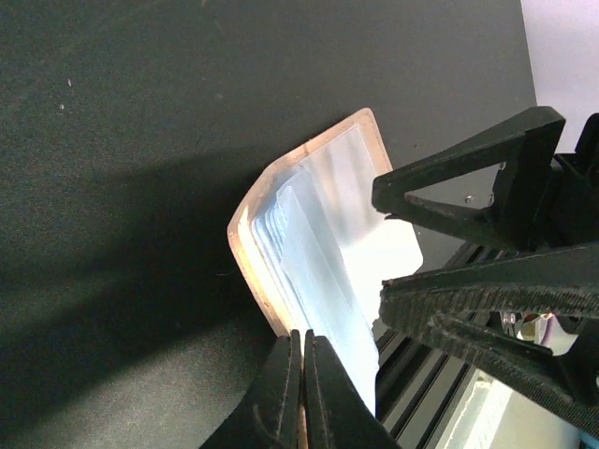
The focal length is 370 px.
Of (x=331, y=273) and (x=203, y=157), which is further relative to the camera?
(x=331, y=273)

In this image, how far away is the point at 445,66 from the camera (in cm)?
30.2

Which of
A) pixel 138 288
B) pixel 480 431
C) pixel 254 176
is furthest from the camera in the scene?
pixel 480 431

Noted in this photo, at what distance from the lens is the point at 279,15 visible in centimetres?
17.0

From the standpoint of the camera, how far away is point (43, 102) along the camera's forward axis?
0.334 feet

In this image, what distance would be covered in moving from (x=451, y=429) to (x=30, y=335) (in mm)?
273

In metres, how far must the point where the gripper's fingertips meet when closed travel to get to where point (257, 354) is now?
0.060

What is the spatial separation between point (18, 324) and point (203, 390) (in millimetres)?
63

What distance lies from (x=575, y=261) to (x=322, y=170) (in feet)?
0.363

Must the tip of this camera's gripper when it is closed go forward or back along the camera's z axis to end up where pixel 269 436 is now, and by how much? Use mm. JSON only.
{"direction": "back", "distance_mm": 45}

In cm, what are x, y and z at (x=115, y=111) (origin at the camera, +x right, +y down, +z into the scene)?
(-5.9, -3.7, 11.6)

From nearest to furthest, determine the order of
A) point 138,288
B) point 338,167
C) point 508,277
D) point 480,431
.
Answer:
point 508,277 < point 138,288 < point 338,167 < point 480,431

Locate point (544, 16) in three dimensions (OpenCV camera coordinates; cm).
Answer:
(34.3, -29.7, 51.0)

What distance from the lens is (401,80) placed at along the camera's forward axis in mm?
249

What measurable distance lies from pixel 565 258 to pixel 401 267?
138mm

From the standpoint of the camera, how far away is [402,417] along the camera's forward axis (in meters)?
0.222

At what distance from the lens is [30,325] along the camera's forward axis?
0.097 meters

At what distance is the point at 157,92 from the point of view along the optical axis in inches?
4.95

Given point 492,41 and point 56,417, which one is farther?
point 492,41

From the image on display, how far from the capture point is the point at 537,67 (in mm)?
536

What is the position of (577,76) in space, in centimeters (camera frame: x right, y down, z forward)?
(40.6, -22.1, 53.1)

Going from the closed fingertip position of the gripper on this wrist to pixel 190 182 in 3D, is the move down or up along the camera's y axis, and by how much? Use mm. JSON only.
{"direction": "up", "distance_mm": 49}

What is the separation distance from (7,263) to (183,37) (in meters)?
0.095

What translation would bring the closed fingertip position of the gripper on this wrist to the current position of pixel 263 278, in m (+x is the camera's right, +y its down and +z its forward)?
(-0.011, -0.018, 0.012)

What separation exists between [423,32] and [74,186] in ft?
0.889

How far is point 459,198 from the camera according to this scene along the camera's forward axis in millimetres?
305

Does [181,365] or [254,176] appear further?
[254,176]
